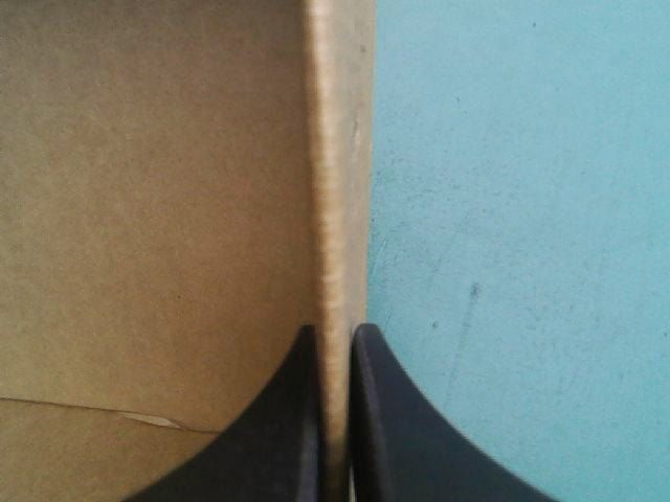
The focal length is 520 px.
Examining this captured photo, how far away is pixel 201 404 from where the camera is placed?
0.20 metres

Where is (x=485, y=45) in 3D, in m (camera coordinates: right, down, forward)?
(0.117, -0.140, 0.401)

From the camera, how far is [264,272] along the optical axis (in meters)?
0.18

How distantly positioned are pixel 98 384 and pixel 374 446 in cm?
16.2

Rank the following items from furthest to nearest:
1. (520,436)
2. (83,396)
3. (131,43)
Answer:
(520,436) > (83,396) > (131,43)

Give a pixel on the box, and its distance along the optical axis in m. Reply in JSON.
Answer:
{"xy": [158, 209], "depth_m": 0.178}

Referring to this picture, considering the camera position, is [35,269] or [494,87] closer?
[35,269]

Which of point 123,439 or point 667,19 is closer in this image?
point 123,439

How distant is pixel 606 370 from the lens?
35.3cm

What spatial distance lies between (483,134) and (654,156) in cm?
12.4

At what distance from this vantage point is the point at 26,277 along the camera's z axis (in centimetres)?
19.3

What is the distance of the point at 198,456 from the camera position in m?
0.07

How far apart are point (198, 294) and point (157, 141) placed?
0.06 metres

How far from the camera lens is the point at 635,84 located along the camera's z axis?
0.39m

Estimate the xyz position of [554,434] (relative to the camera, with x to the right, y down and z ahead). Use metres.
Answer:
(0.146, 0.138, 0.346)

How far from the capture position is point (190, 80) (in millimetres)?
164

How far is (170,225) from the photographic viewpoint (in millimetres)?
179

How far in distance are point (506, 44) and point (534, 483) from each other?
314 mm
